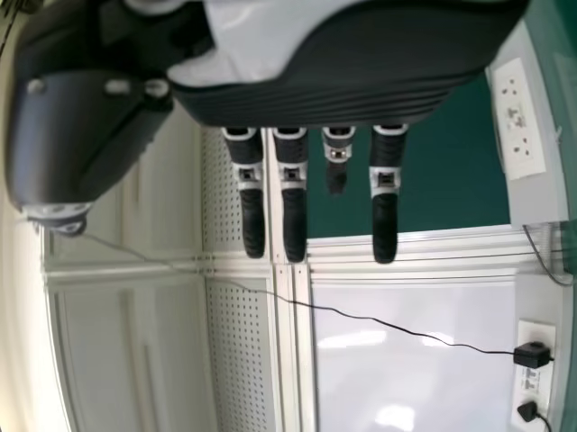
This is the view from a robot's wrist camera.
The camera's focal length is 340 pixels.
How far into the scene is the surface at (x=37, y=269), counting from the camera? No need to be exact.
0.57 meters
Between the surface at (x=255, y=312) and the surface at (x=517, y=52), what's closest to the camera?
the surface at (x=517, y=52)
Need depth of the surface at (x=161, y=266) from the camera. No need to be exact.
0.84 meters
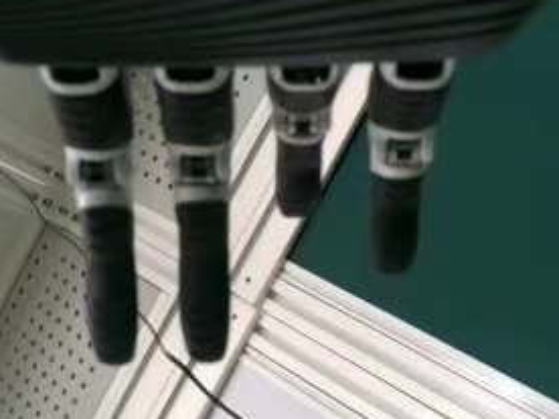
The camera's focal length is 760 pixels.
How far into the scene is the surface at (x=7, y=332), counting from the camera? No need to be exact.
0.94 meters
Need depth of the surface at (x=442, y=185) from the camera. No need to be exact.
0.72 meters
